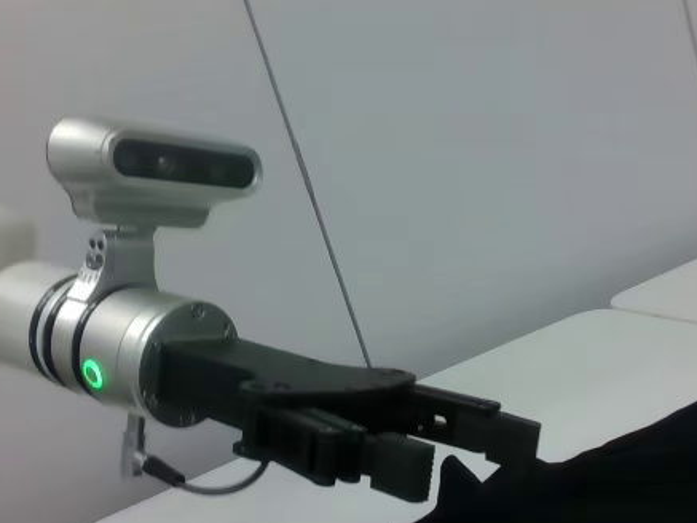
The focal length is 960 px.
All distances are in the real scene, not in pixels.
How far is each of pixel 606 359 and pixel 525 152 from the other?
25.6cm

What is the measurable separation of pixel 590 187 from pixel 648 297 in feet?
0.468

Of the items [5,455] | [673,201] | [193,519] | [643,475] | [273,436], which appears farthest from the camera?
[673,201]

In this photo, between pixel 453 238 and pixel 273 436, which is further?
pixel 453 238

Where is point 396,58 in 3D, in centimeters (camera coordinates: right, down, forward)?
(4.3, -18.1, 87.0)

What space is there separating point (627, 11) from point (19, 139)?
556mm

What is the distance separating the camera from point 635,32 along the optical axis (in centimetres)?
91.9

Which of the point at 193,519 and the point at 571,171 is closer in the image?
the point at 193,519

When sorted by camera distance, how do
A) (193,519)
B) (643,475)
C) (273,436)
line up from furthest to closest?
(193,519) → (643,475) → (273,436)

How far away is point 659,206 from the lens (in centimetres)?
94.5

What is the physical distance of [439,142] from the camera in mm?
887

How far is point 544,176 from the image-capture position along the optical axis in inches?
35.96

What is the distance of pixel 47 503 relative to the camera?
819mm

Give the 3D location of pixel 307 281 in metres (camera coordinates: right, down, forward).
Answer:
(-0.038, 0.018, 0.872)

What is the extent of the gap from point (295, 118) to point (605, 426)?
0.394 meters

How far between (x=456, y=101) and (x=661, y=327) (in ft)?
0.914

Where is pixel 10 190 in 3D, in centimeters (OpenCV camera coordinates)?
(-27.6, -5.8, 79.5)

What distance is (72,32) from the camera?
79.7cm

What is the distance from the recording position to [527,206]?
913 mm

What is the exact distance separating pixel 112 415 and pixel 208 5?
1.178ft

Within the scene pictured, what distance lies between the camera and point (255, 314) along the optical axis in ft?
2.832

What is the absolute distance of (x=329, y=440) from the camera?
351mm

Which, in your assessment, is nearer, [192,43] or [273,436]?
[273,436]
